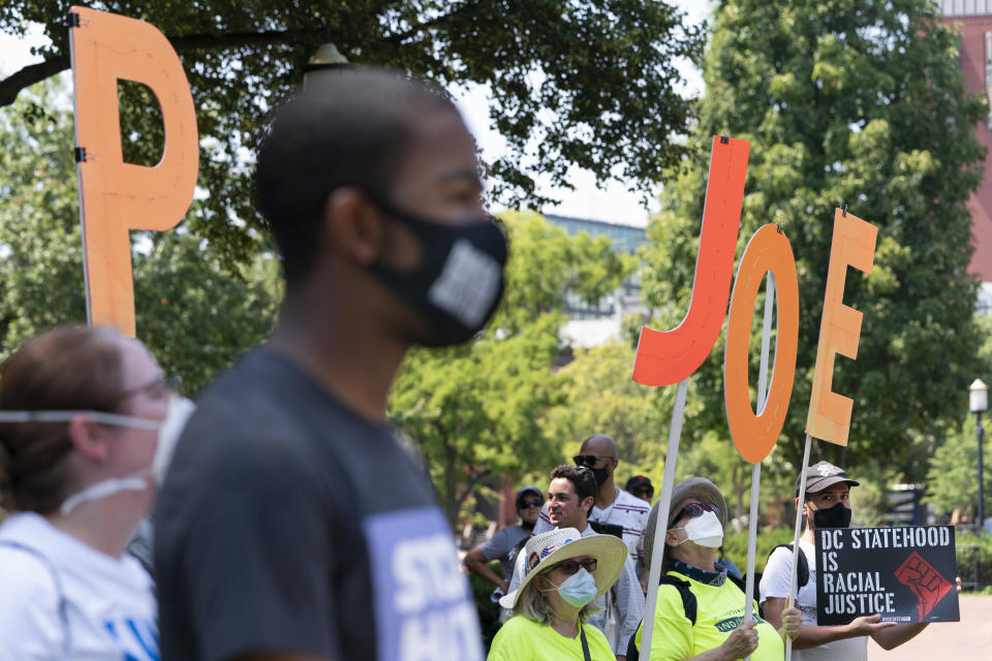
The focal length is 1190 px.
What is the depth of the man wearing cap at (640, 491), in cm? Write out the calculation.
Opposite edges: (625, 483), (653, 497)
Actual size ≈ 24.1 cm
Size in the image = √((653 - 625)² + (497 - 483)²) = 31 px
Distance = focal length × actual size / size in the image = 1190 × 24.1 / 31 = 925.1 cm
